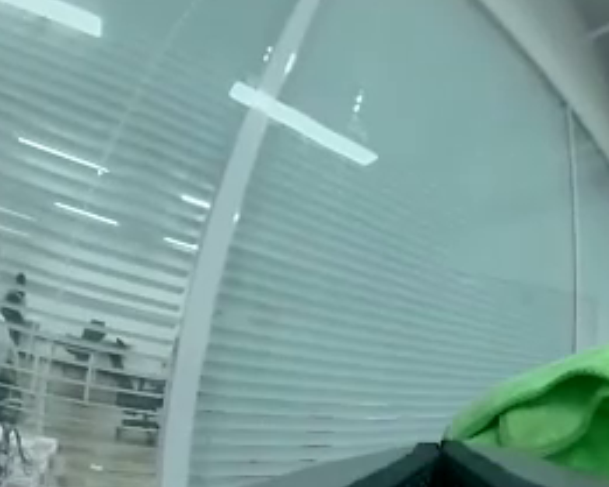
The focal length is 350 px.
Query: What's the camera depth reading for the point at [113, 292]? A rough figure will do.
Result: 0.44 metres.
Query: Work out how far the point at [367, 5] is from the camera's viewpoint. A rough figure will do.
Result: 0.72 metres.
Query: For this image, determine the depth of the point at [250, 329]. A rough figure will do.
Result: 0.51 metres.
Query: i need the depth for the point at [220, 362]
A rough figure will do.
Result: 0.48 metres.
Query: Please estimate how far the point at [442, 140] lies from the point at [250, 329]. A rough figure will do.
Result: 0.58 metres.
